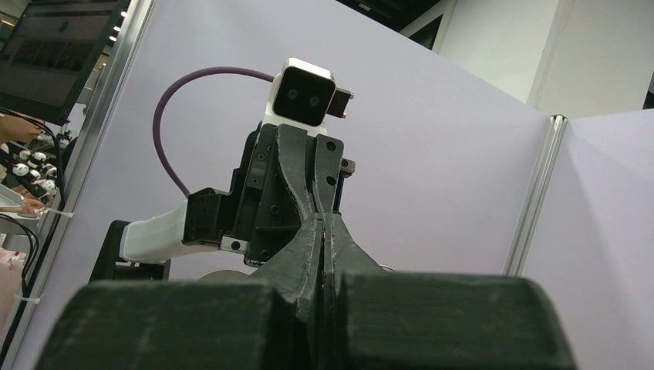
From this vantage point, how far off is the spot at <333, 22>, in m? 0.712 m.
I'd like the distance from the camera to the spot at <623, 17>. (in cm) 135.7 cm.
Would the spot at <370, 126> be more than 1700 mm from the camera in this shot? No.
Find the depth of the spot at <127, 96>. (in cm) 60.7 cm.
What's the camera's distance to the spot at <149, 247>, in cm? 42.9 cm.
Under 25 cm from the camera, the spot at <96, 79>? No.
